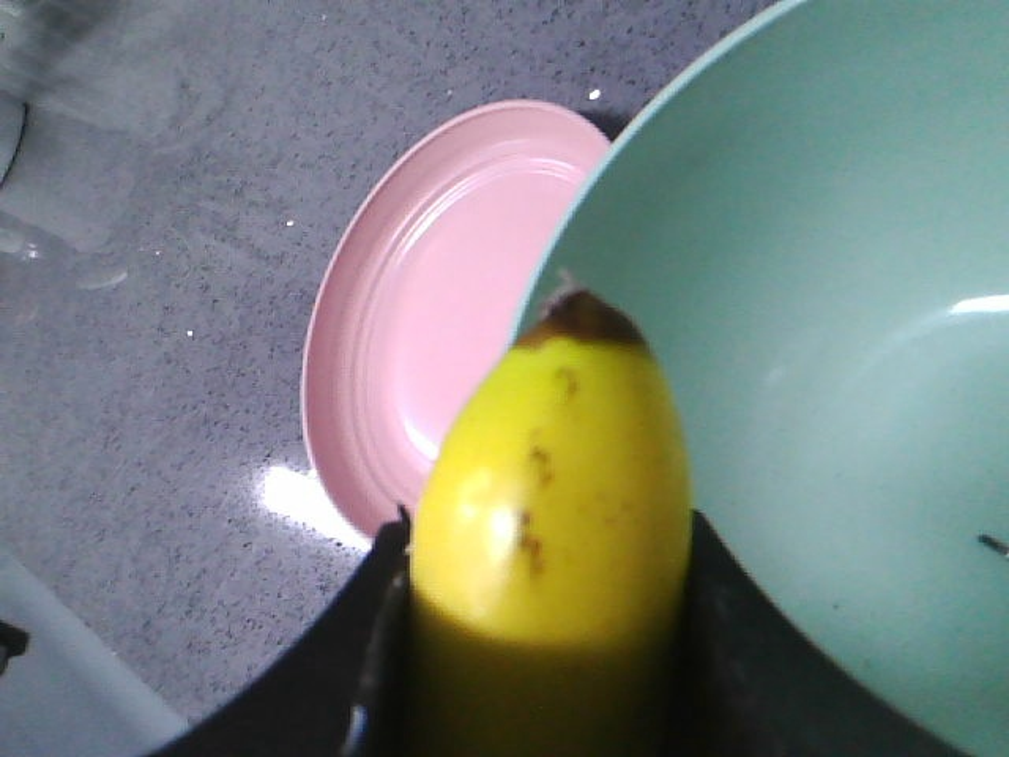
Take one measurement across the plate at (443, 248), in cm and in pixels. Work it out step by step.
Real span ~ 19.6 cm
Edge pixels: (324, 487), (522, 101)
Span in the image = sqrt((522 - 324)**2 + (487 - 101)**2) = 434 px
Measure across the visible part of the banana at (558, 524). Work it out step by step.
Real span ~ 3.2 cm
Edge pixels: (417, 521), (690, 527)
Span in the image = sqrt((690 - 417)**2 + (527 - 521)**2) = 273 px
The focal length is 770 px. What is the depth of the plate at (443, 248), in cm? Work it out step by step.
Depth = focal length * real span / span in the image = 770 * 19.6 / 434 = 34.8 cm
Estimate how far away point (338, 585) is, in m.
0.364
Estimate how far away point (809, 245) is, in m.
0.220
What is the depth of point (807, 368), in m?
0.232
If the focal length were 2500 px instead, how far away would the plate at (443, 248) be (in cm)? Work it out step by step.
Depth = focal length * real span / span in the image = 2500 * 19.6 / 434 = 112.9 cm
